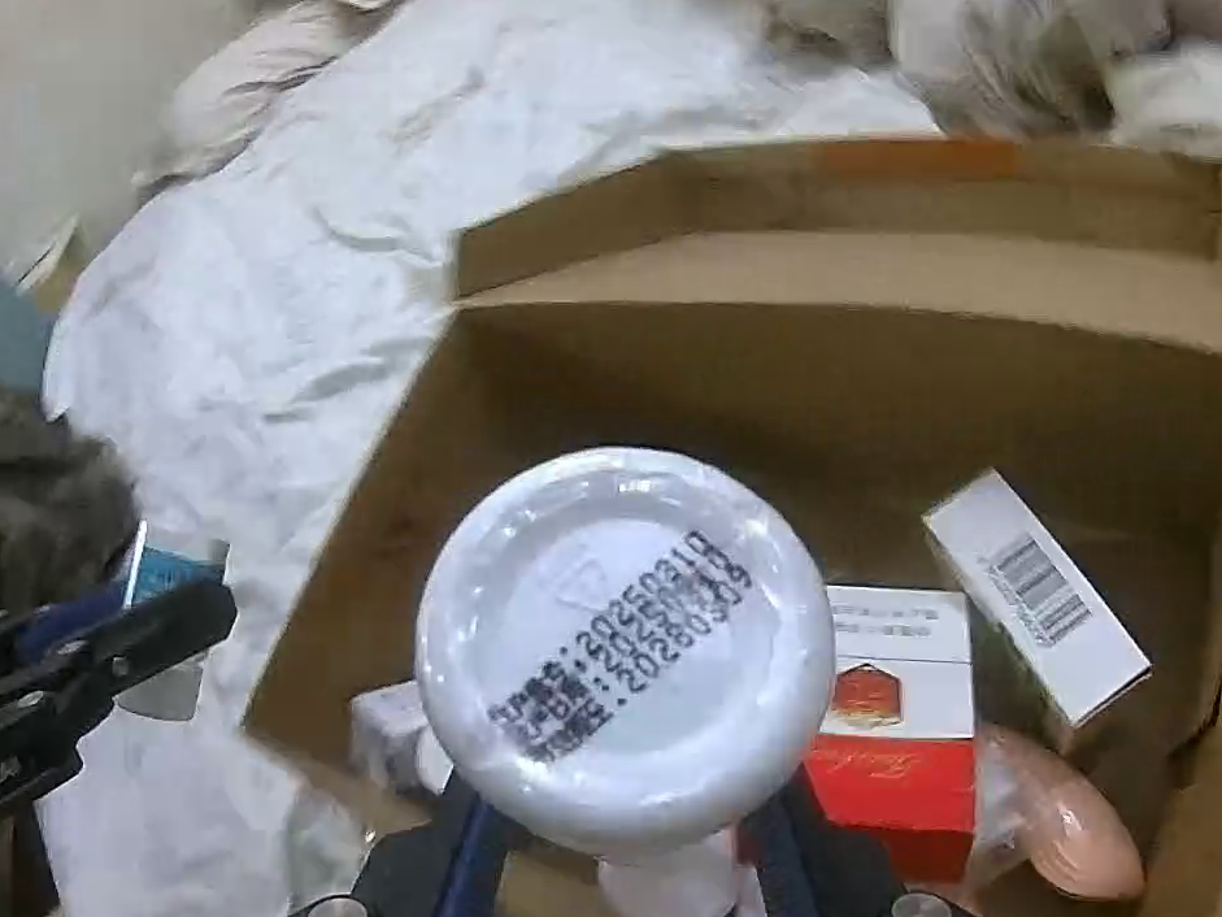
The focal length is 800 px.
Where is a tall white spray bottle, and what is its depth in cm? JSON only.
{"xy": [627, 643], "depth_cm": 8.9}
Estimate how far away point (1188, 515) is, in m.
0.216
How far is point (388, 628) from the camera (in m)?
0.299
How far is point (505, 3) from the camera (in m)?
0.840
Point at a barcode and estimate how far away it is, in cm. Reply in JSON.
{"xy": [1036, 598], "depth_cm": 19.8}
